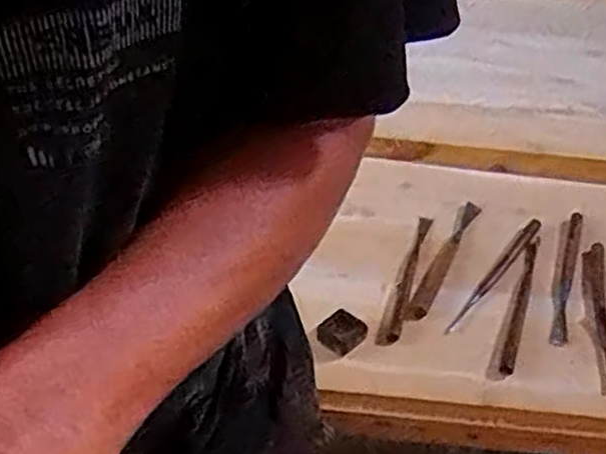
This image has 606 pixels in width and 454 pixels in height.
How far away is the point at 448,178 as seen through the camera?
3.997ft

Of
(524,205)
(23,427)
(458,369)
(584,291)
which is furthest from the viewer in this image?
(524,205)

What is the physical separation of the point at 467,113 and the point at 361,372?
68.0cm

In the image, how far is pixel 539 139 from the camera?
133.9cm

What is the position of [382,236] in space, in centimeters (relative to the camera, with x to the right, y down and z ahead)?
(11.8, 1.4, 111.2)

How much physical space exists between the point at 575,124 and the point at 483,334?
565 millimetres

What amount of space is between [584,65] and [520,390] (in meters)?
0.883

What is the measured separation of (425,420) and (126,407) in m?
0.649

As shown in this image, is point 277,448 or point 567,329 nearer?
point 277,448

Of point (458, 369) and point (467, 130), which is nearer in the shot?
point (458, 369)

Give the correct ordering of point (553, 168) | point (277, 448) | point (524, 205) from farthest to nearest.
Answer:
point (553, 168) > point (524, 205) > point (277, 448)

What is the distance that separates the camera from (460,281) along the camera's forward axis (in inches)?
40.75

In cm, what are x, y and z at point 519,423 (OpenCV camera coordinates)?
(25.0, 22.7, 85.6)

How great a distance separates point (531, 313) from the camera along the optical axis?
99.0 cm

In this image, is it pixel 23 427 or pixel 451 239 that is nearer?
pixel 23 427

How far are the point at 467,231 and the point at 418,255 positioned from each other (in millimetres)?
94

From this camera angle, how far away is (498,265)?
106.4cm

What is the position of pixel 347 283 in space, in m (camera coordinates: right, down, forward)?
(0.061, 0.079, 1.037)

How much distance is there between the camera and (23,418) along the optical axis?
25.4 cm

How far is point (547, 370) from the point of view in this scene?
89.9 centimetres

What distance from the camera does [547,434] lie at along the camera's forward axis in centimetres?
85.0

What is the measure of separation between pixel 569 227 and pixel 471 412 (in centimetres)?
40.7

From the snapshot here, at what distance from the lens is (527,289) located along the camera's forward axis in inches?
40.34
